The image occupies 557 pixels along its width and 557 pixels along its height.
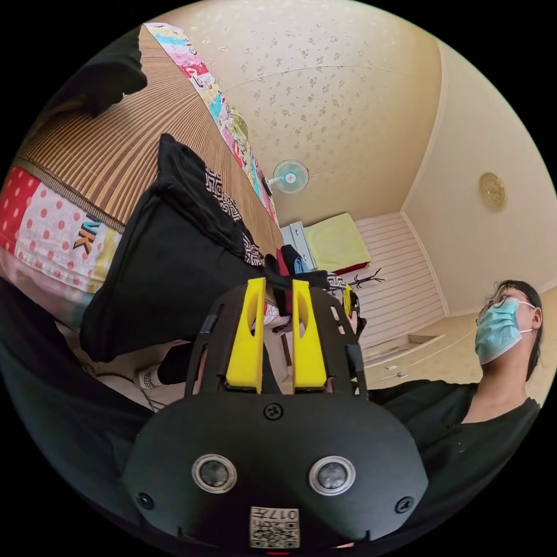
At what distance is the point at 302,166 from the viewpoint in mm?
1652

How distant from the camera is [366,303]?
295.0 centimetres

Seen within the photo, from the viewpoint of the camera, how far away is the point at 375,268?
3057 mm

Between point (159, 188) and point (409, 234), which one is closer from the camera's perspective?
point (159, 188)

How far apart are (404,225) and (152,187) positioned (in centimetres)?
452.2

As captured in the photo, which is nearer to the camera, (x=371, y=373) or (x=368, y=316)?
(x=371, y=373)

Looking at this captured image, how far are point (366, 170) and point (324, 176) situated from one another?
2.561 ft

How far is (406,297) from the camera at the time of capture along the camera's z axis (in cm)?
280.2

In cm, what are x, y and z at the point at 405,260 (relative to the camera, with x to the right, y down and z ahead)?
(269.2, -52.8, 296.9)

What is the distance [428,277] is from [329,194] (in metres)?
2.813

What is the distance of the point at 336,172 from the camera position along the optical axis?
212.3 cm

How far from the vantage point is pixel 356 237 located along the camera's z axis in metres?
2.903

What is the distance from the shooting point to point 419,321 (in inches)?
103.34

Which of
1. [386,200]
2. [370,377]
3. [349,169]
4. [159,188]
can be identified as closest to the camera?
[159,188]

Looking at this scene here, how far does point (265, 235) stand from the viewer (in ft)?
3.656

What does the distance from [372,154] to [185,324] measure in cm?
303.8

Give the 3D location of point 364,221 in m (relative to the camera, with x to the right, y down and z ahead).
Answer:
(1.894, -1.465, 3.346)

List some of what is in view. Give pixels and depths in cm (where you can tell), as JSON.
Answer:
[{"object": "person", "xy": [476, 418]}, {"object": "polka-dot quilt", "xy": [52, 225]}, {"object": "black shirt", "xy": [168, 272], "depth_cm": 24.4}, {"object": "striped bamboo mat", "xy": [115, 144]}]
